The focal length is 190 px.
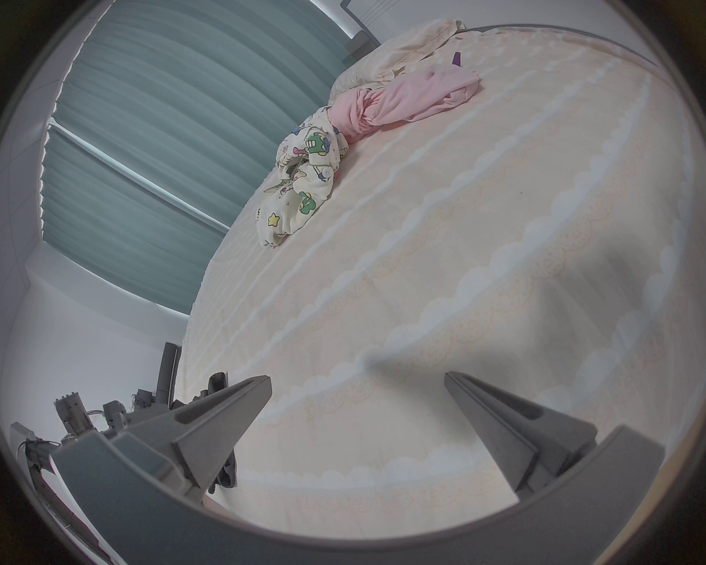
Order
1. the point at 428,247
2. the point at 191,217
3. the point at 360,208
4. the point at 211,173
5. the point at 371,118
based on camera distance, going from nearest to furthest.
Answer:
the point at 428,247 → the point at 360,208 → the point at 371,118 → the point at 211,173 → the point at 191,217

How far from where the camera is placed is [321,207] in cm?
28.2

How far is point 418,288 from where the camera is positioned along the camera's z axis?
0.127 m

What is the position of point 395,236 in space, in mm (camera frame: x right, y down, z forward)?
(37, -40, 159)

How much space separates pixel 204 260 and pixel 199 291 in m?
0.750

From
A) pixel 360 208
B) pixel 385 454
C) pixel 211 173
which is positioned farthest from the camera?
pixel 211 173

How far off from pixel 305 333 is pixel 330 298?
0.046 meters

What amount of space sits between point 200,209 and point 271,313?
5.693ft

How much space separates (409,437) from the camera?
0.090 m

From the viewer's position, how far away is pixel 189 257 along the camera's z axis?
61.90 inches

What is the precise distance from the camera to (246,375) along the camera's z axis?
0.240 meters

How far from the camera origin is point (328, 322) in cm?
17.2

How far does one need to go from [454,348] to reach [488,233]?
0.253 ft

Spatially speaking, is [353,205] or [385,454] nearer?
[385,454]

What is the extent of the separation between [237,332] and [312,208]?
262mm

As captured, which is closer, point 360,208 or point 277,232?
point 360,208

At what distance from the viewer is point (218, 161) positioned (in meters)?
1.113

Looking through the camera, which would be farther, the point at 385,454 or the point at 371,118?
the point at 371,118

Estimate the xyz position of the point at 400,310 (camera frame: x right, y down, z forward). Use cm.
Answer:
(3.3, 1.9, 13.0)

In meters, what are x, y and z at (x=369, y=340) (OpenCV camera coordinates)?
(0.012, 0.042, 0.137)

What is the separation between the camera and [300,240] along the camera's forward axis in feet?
0.908

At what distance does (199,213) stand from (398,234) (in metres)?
1.877

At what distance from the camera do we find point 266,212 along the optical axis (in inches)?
11.57
